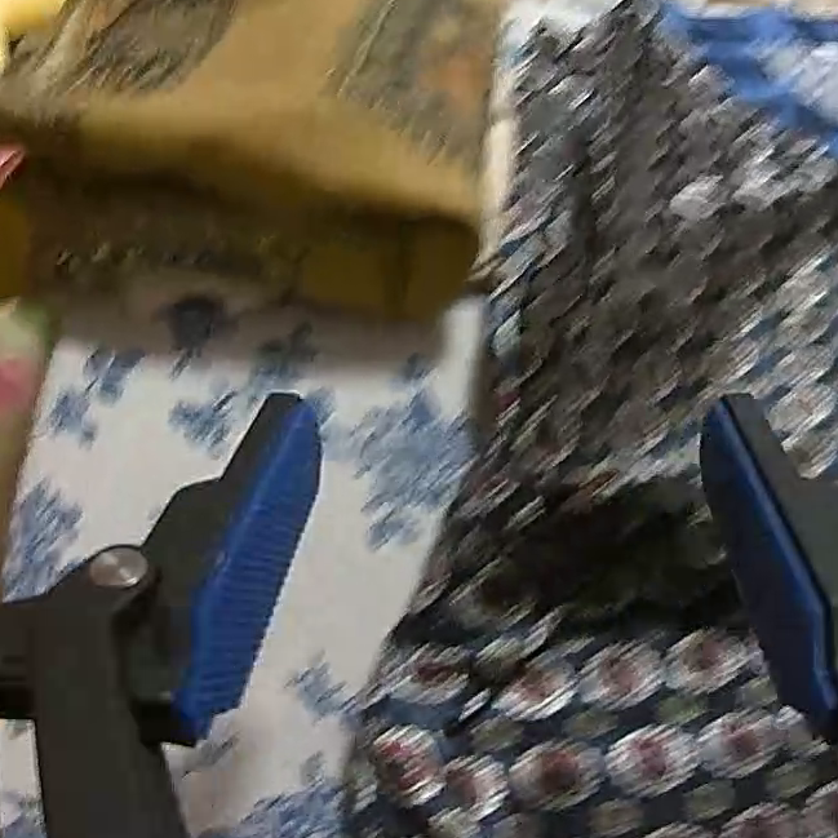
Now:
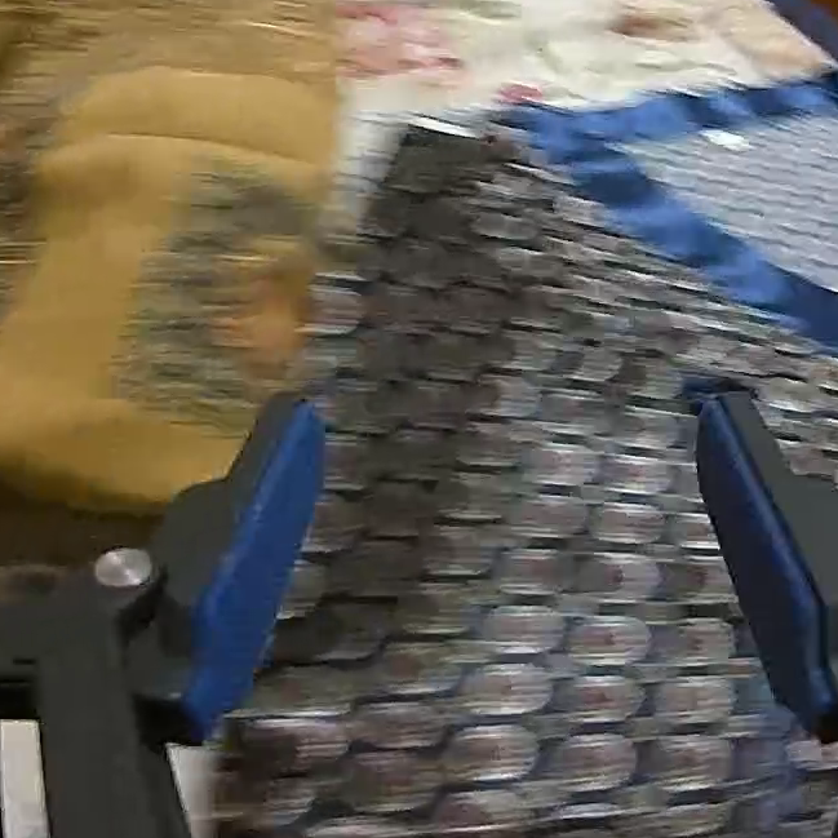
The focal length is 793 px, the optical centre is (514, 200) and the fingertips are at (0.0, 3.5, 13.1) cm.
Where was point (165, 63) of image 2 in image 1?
out of view
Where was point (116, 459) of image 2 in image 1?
[326, 147]
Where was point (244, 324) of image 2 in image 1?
[445, 79]
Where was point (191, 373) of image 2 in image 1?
[403, 99]
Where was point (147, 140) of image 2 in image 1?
out of view
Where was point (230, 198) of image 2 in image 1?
out of view
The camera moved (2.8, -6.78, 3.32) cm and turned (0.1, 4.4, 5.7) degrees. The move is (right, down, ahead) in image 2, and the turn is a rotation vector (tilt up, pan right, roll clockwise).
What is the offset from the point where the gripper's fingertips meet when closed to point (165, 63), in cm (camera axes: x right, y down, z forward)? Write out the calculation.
In image 1: out of view, so can't triangulate
Depth by eye ≈ 28.9 cm
Right of the camera ≈ -13.8 cm
Down from the camera ≈ -5.4 cm
From the fingertips = (right, down, depth) − fingertips = (-13.8, -5.4, 28.9) − (0.0, 3.5, 13.1) = (-13.8, -8.9, 15.8) cm
Between the fingers? no
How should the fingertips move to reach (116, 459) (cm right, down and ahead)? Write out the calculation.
In image 1: (326, 147)
Lens distortion: too large to triangulate
Depth by eye ≈ 16.4 cm
Right of the camera ≈ -9.4 cm
Down from the camera ≈ 6.1 cm
From the fingertips = (right, down, depth) − fingertips = (-9.4, 6.1, 16.4) − (0.0, 3.5, 13.1) = (-9.4, 2.6, 3.3) cm
Between the fingers? no
